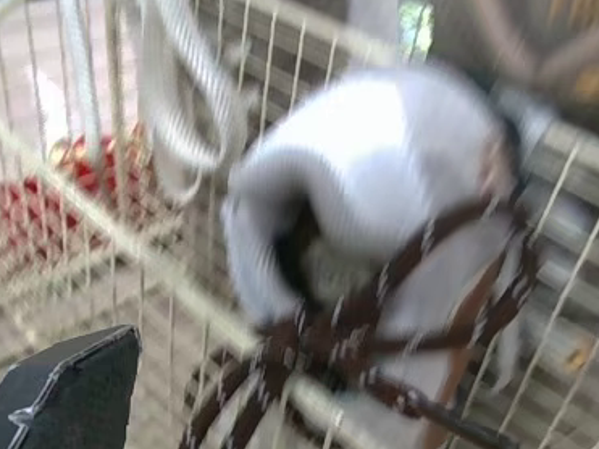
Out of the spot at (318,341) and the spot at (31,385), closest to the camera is the spot at (31,385).
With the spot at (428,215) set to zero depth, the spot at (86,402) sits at -4.0 cm.
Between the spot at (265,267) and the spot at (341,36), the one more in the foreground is the spot at (265,267).
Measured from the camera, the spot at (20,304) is 31.0 cm away.
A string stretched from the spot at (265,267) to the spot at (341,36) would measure 9.1 cm.
